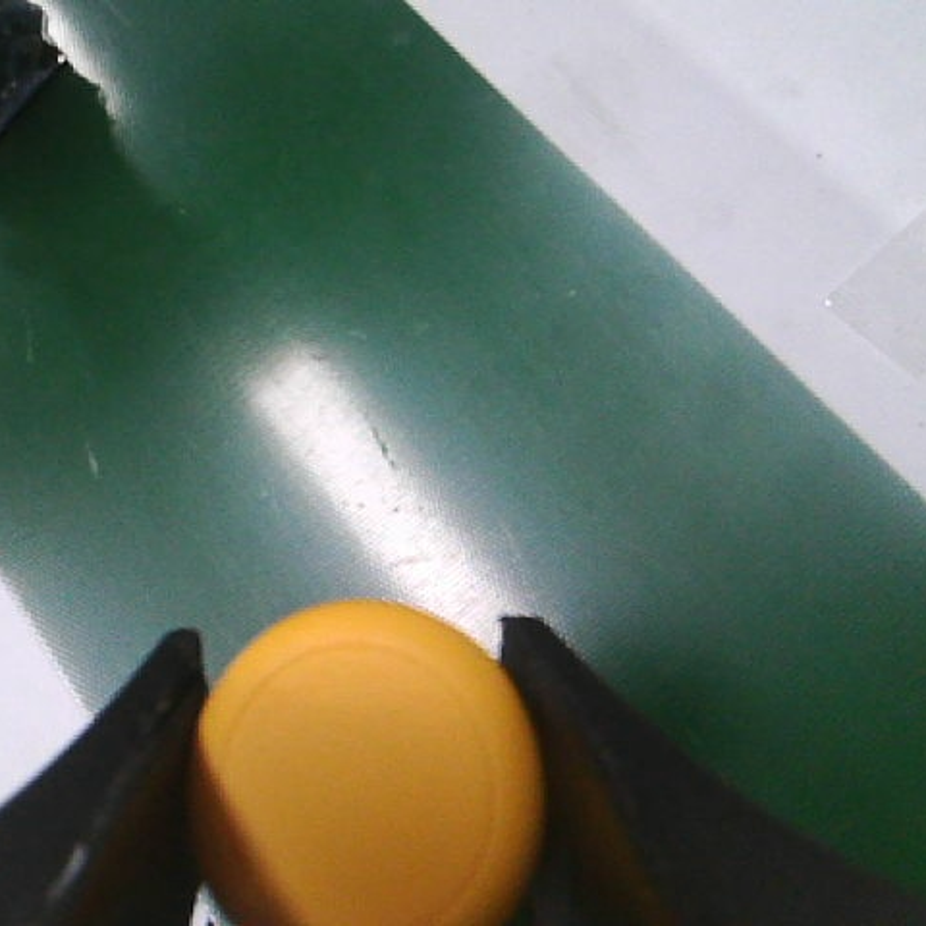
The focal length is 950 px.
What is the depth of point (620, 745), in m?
0.085
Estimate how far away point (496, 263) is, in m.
0.198
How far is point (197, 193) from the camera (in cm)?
21.7
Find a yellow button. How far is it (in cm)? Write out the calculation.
Position in the image: (365, 791)
Edges: (193, 762), (539, 762)
Size in the image = 539 − 193 = 346 px
Physical size ≈ 3.5 cm
Distance from the camera = focal length × physical size ÷ size in the image = 950 × 3.5 ÷ 346 = 9.6 cm
